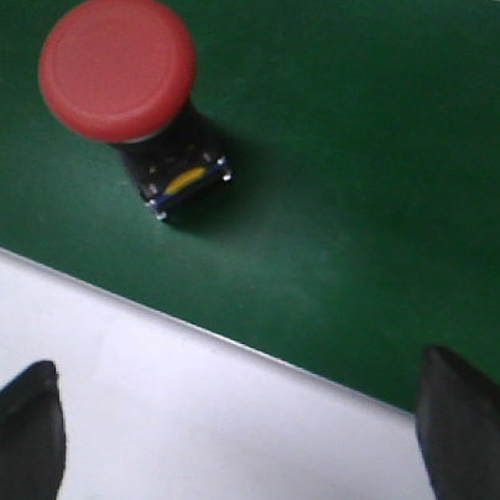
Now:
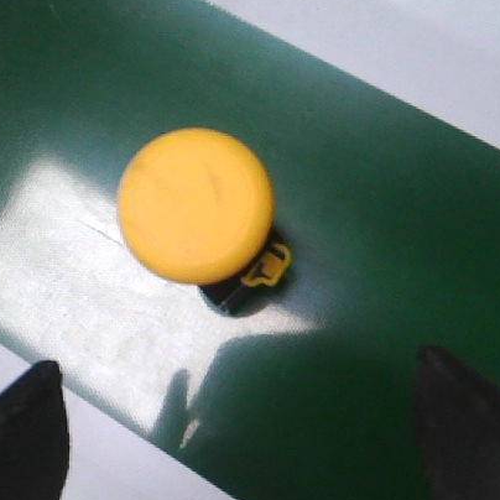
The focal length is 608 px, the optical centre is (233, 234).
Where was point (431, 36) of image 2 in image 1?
out of view
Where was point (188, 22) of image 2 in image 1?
out of view
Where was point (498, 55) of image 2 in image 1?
out of view
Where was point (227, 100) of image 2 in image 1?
out of view
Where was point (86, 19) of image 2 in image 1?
out of view
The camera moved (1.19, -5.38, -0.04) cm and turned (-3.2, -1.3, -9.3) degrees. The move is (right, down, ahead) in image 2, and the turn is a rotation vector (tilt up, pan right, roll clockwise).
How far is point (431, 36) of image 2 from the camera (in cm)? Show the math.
In image 1: out of view, so can't triangulate
Depth ≈ 29.7 cm
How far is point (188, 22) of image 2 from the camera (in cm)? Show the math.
In image 1: out of view, so can't triangulate
Depth ≈ 23.0 cm
